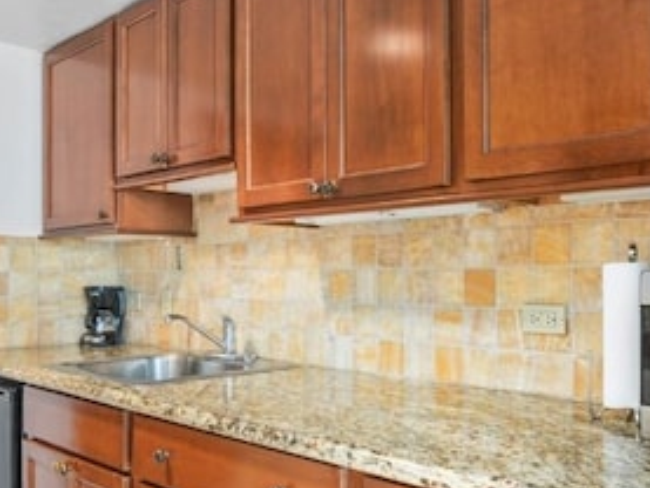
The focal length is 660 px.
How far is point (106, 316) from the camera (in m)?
2.89
